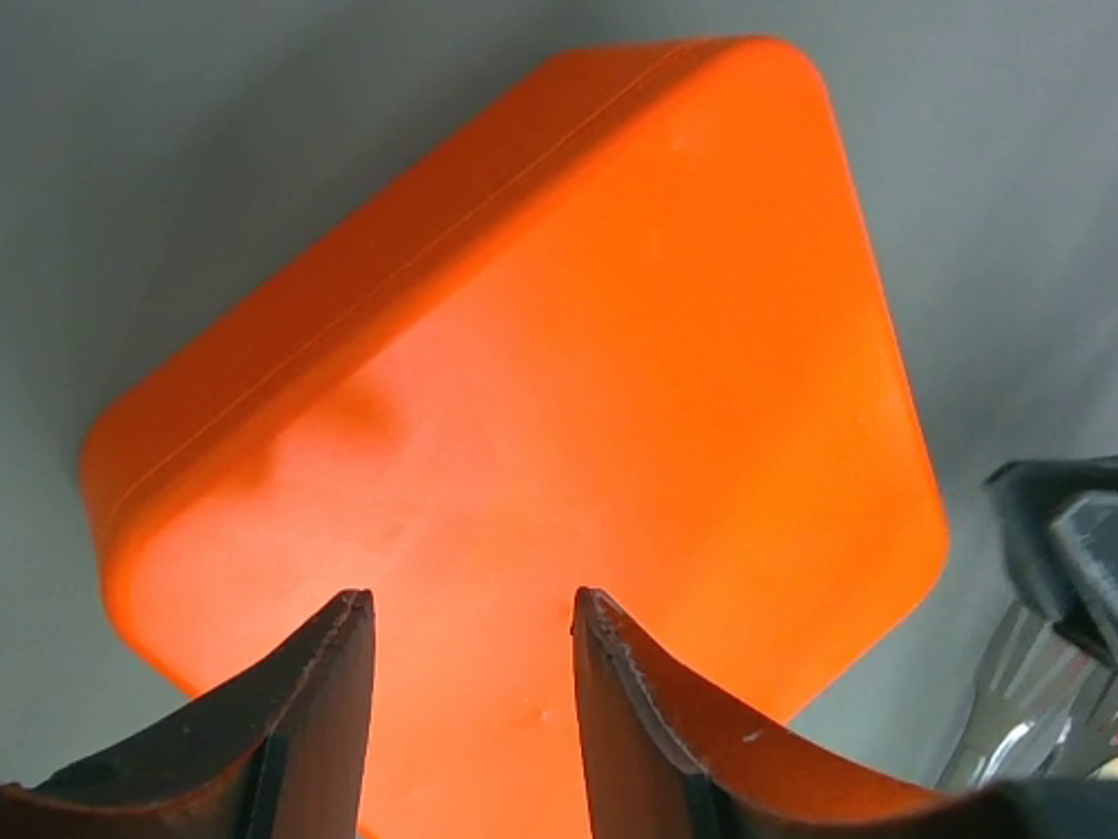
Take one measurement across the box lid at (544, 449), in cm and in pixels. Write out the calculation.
Physical size ≈ 16.5 cm
Endpoints: (358, 212), (737, 694)
Size in the image = √((737 - 358)² + (694 - 212)²) = 613 px
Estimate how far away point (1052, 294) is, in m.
0.355
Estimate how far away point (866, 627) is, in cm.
26.3
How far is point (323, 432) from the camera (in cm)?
16.6
